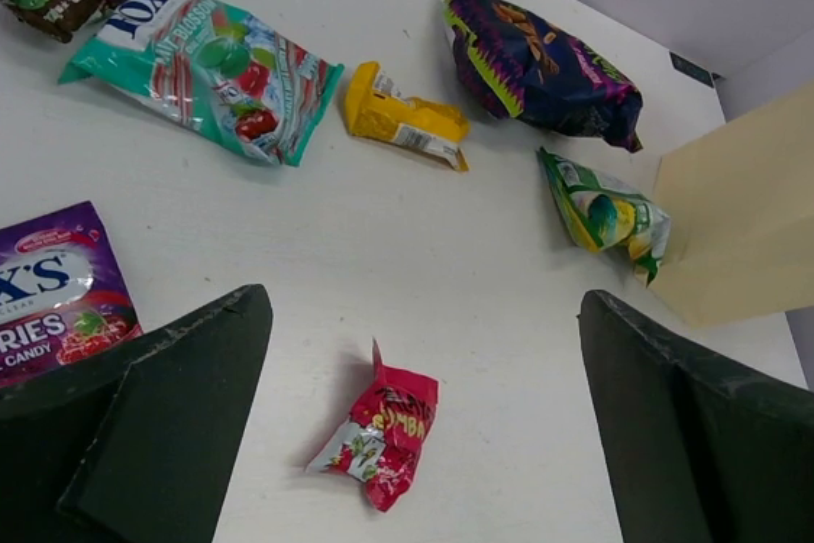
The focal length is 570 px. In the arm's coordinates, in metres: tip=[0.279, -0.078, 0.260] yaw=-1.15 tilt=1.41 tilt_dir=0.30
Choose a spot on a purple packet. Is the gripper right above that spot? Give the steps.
Purple packet: pixel (63, 310)
Where the gripper would land: (193, 426)
Gap right in the picture ≈ -0.080 m
Gap up in the picture ≈ 0.046 m
Picture right, in the arm's axes = (cos(yaw), sin(yaw)) = (cos(-1.15), sin(-1.15)) = (0.408, -0.913)
Picture up, in the arm's axes = (-sin(yaw), cos(yaw)) = (0.913, 0.408)
Move = gap right * picture right + gap up * picture up = -0.080 * (0.408, -0.913) + 0.046 * (0.913, 0.408) = (0.009, 0.092) m
New position = tip + move = (0.279, -0.078) + (0.009, 0.092) = (0.288, 0.014) m
Length of the move = sqrt(0.009^2 + 0.092^2) = 0.092 m
Lined up (within 0.02 m)? 0.092 >= 0.02, so no
